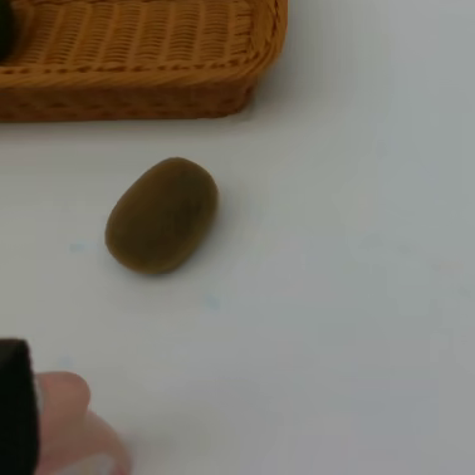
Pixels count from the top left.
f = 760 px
Input: Suppose the kiwi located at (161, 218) moved straight down the image without any sideways drift. Would it end up in the left half of the frame?
(A) no (B) yes
Output: (B)
Input: Would the kiwi have to move rightward in the picture to reach its centre?
(A) yes (B) no
Output: (A)
